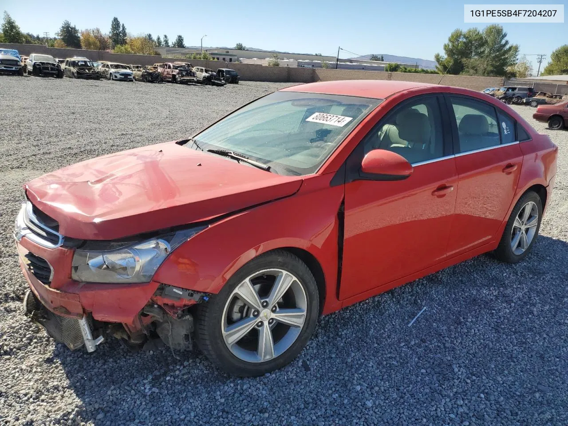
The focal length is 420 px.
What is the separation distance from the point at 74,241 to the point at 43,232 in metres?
0.32

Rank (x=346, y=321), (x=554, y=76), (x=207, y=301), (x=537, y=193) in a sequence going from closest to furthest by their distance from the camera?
1. (x=207, y=301)
2. (x=346, y=321)
3. (x=537, y=193)
4. (x=554, y=76)

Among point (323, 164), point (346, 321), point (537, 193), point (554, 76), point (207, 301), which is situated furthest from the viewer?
point (554, 76)

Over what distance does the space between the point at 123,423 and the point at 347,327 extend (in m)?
1.63

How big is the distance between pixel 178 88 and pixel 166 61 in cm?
2532

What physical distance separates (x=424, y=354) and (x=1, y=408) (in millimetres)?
2558

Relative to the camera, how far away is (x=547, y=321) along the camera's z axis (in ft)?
11.0

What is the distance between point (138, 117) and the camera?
535 inches

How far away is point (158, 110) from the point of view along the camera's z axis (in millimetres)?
15727

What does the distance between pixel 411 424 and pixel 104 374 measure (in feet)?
5.92

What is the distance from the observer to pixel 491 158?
359 centimetres

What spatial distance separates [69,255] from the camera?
215 cm

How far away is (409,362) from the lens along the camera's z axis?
2811 millimetres

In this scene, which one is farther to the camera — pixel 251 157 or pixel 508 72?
pixel 508 72

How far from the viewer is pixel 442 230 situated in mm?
3316

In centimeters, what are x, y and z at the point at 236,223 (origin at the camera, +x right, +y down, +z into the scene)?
(-26, 6, 230)

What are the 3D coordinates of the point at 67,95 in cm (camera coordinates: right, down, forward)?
(-969, -528, 1892)

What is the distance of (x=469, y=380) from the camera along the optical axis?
266cm

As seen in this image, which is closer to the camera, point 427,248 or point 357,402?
point 357,402

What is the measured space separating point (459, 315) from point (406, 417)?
1.29 meters

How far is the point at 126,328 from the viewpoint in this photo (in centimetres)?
230

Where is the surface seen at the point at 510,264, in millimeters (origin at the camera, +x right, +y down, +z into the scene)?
(2292, 523, 4273)

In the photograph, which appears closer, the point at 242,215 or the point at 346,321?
the point at 242,215
